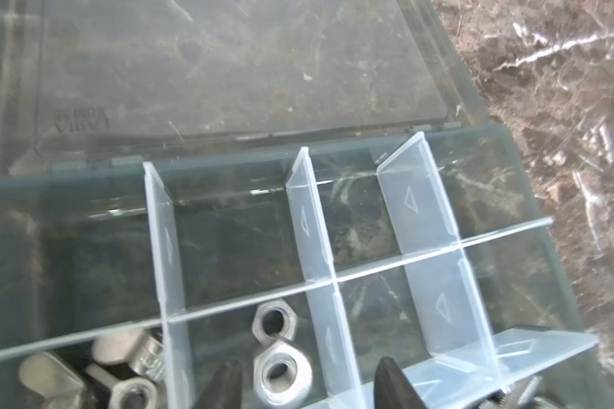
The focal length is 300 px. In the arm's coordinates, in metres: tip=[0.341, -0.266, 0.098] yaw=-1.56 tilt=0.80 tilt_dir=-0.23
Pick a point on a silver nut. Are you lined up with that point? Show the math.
Silver nut: at (282, 376)
Going straight down, the gripper lands at: (271, 350)
Error right in the picture ≈ 0.007 m
Error up in the picture ≈ -0.014 m
Picture right, in the arm's axes = (cos(yaw), sin(yaw)) = (cos(-1.56), sin(-1.56)) = (0.011, -1.000)
Picture up, in the arm's axes = (-sin(yaw), cos(yaw)) = (1.000, 0.011)
Move = error right × picture right + error up × picture up = 0.007 × (0.011, -1.000) + (-0.014) × (1.000, 0.011) = (-0.014, -0.007) m
Goal = tip + move = (0.341, -0.266) + (-0.014, -0.007) = (0.327, -0.273) m
Distance to move = √((-0.014)² + (-0.007)²) = 0.016 m
Lined up (within 0.02 m)? 0.016 < 0.02, so yes
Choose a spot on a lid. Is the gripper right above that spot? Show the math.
Lid: at (194, 50)
Going straight down, the gripper lands at: (271, 350)
Error right in the picture ≈ -0.061 m
Error up in the picture ≈ 0.186 m
Picture right, in the arm's axes = (cos(yaw), sin(yaw)) = (cos(-1.56), sin(-1.56)) = (0.011, -1.000)
Picture up, in the arm's axes = (-sin(yaw), cos(yaw)) = (1.000, 0.011)
Move = error right × picture right + error up × picture up = -0.061 × (0.011, -1.000) + 0.186 × (1.000, 0.011) = (0.185, 0.063) m
Goal = tip + move = (0.341, -0.266) + (0.185, 0.063) = (0.526, -0.203) m
Distance to move = √(0.185² + 0.063²) = 0.195 m
Lined up (within 0.02 m)? 0.195 ≥ 0.02, so no
